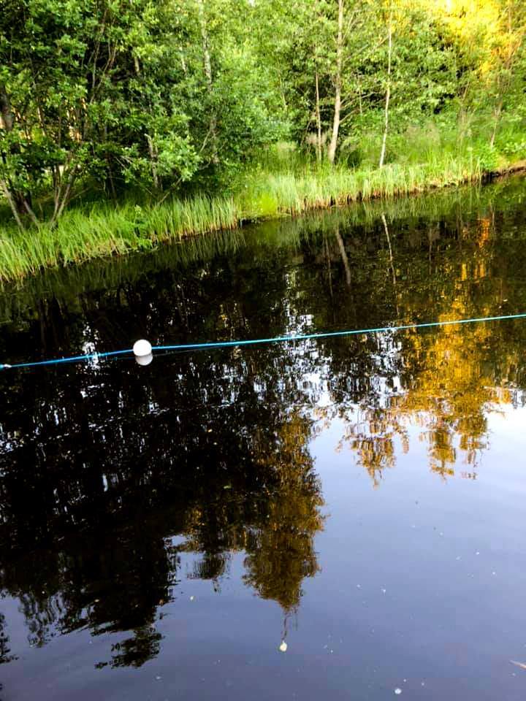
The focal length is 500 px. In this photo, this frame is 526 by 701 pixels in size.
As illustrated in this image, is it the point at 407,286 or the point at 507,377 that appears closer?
the point at 507,377

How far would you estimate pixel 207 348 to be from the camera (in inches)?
246

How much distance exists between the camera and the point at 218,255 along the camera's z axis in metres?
11.2

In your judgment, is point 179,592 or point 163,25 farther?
point 163,25

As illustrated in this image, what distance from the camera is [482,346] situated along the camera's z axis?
5301 mm

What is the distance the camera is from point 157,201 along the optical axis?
1309cm

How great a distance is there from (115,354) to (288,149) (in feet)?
42.1

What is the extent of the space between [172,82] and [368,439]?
37.9 feet

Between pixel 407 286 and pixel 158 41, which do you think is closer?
pixel 407 286

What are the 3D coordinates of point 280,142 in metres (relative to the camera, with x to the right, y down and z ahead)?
(0.59, -6.84, 16.41)

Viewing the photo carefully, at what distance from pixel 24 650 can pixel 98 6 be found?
11350mm

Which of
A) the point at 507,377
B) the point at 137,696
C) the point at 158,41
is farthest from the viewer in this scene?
the point at 158,41

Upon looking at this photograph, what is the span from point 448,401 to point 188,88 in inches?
422

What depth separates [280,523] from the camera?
3.21 metres

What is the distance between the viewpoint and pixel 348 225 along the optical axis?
1267cm

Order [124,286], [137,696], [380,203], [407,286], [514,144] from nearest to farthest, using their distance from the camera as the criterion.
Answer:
[137,696], [407,286], [124,286], [380,203], [514,144]

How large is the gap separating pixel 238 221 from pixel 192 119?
9.34 feet

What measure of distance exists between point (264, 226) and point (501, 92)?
11.1 metres

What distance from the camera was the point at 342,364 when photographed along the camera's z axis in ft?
17.7

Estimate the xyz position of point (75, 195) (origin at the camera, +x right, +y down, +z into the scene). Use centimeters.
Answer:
(-483, -400, 1290)

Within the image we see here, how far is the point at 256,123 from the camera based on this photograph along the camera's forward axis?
1278cm

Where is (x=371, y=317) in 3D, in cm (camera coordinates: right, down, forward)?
(144, -44, 663)

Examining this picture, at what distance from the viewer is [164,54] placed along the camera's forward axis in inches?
473
